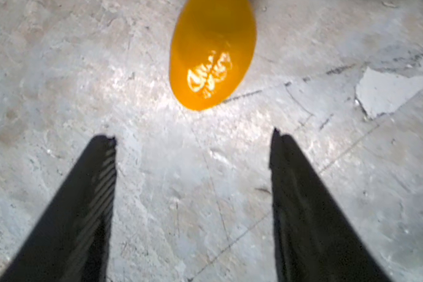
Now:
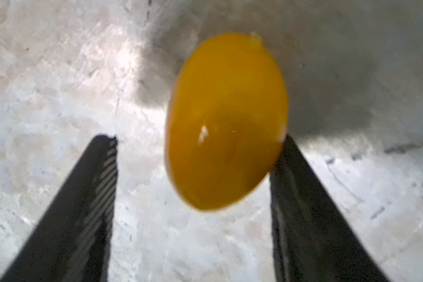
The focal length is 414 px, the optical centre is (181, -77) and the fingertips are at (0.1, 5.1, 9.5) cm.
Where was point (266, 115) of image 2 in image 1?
[241, 46]
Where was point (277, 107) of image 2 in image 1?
[249, 40]
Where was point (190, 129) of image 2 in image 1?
[185, 61]
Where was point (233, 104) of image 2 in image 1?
[217, 39]
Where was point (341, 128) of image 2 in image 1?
[294, 56]
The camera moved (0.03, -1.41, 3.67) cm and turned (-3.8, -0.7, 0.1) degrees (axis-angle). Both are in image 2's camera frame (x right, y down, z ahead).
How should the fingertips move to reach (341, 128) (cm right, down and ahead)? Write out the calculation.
In image 1: (294, 56)
Lens distortion: small
Corrected for the turn = (294, 56) rotated by (3.8, 0.7, -0.1) degrees = (297, 26)
Shift in y = 26 - 128 = -102 px
Pixels from centre = 26 - (-77) = 103 px
Depth = (focal length · move down - pixels from centre · move ahead) / shift = (414 · (-1.41) - 103 · 3.67) / (-102) = (-583.74 - 378.01) / (-102) = -961.75 / (-102) = 9.4 cm
Right of the camera ≈ 3.7 cm
Down from the camera ≈ 4.4 cm
From the fingertips = (right, down, depth) - fingertips = (3.7, 4.4, 9.4) - (0.1, 5.1, 9.5) = (3.6, -0.7, -0.1) cm
Between the fingers? maybe
